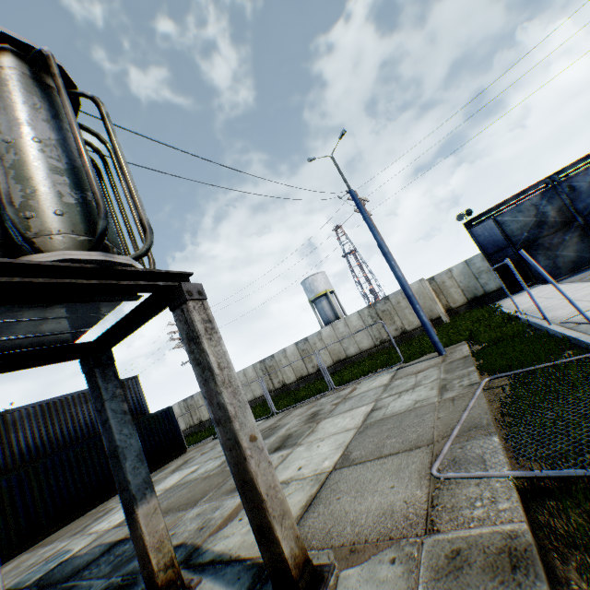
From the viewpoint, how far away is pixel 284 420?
13164 millimetres

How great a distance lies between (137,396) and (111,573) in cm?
1642

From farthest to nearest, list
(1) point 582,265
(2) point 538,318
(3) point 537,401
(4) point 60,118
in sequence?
(1) point 582,265 → (2) point 538,318 → (3) point 537,401 → (4) point 60,118

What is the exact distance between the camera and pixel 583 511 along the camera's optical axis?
2467 millimetres

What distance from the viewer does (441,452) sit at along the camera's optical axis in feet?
14.0

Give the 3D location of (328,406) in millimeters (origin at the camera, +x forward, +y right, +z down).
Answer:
(11789, 1345, 4439)

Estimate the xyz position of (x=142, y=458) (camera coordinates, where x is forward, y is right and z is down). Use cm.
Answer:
(424, -219, 235)

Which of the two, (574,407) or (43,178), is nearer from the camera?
(43,178)

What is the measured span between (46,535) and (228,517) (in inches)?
484

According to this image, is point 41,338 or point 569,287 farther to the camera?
point 569,287

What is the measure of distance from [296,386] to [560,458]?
22333mm

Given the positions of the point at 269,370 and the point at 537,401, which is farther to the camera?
the point at 269,370

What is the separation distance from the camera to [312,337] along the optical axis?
24.1 m

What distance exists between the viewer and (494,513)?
2.83 meters

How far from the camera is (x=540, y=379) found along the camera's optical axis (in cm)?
520

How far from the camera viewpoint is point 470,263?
2170 cm

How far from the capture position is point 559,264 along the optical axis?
63.8ft

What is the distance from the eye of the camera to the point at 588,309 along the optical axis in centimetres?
807

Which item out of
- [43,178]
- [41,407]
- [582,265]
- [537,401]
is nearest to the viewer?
[43,178]

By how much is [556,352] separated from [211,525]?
7836 millimetres

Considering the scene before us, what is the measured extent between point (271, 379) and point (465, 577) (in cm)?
2441

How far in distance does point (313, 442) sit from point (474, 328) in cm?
898

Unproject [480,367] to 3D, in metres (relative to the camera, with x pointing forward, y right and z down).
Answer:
(8.04, 5.06, 1.97)
